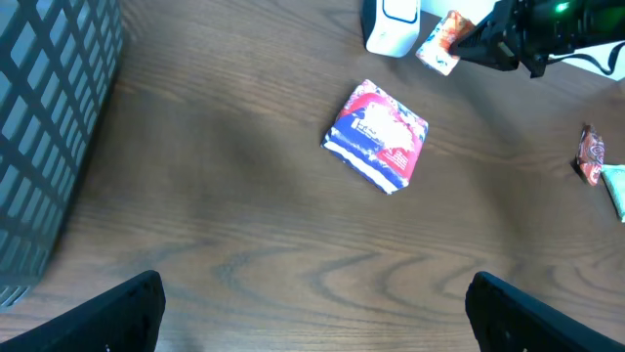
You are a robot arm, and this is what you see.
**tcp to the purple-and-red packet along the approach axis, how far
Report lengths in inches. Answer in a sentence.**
The forward offset of the purple-and-red packet from the gripper's fingertips along the tool axis is 14.7 inches.

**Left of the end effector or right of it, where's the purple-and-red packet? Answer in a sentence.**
With respect to the fingers, the purple-and-red packet is located on the right.

